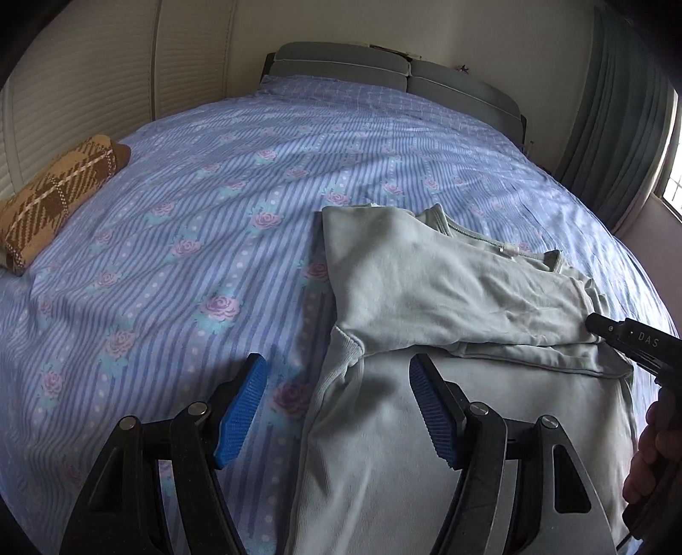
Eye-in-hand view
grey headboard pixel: <384, 72>
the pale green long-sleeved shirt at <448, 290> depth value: 6.3 inches
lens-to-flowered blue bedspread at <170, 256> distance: 6.1 inches
